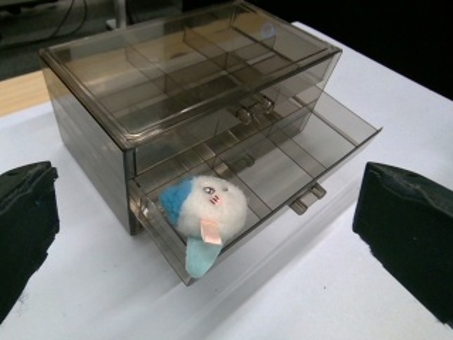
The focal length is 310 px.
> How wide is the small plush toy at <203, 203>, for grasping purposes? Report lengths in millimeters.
46
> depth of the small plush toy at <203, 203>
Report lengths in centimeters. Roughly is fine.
19
